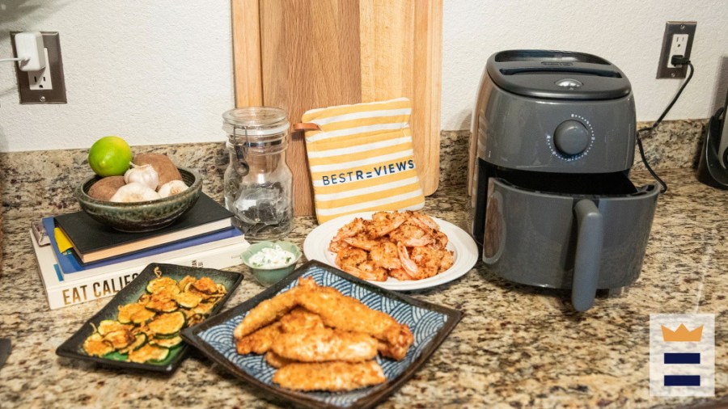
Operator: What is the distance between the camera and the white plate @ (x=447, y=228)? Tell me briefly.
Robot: It's 133.5 cm away.
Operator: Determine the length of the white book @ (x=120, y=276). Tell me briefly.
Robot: Around 25.9 cm long.
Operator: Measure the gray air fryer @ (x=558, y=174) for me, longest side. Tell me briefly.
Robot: I'd put the gray air fryer @ (x=558, y=174) at 31.4 cm.
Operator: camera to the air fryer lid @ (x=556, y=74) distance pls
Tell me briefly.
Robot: 116.4 cm from the camera.
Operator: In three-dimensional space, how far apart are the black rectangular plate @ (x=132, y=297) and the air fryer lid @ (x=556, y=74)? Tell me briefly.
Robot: The distance is about 58.3 cm.
